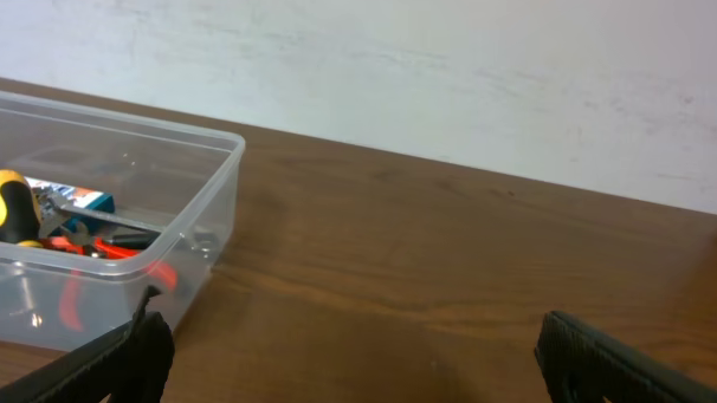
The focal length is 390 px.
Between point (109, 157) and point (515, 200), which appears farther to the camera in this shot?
point (515, 200)

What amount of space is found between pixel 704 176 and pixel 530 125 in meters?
0.270

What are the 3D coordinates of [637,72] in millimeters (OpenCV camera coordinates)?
(363, -168, 503)

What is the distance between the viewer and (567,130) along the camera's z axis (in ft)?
1.795

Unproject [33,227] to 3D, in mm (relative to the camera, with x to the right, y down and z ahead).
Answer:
(-236, 19, 272)

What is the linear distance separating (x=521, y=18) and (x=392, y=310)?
0.401 metres

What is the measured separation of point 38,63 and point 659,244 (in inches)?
37.00

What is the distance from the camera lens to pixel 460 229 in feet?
1.481

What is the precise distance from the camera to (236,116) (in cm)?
59.5

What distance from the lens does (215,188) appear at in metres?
0.269

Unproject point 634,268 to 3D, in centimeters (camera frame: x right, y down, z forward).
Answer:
(31.5, 7.7, 44.0)

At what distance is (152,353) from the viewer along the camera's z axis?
0.086m

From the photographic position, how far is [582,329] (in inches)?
3.20

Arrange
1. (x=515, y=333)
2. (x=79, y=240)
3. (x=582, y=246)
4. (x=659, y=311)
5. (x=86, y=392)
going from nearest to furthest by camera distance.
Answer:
(x=86, y=392) → (x=79, y=240) → (x=515, y=333) → (x=659, y=311) → (x=582, y=246)

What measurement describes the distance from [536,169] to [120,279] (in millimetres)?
557

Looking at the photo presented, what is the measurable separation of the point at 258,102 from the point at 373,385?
17.70 inches

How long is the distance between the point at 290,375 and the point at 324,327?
0.048m

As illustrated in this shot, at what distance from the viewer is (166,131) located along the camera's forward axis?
0.335m

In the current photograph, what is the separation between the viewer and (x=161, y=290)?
23.8 centimetres

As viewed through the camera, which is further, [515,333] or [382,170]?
[382,170]

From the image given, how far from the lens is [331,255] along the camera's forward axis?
37.6cm

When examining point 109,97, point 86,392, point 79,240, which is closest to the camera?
point 86,392

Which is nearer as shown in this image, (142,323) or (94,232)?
(142,323)
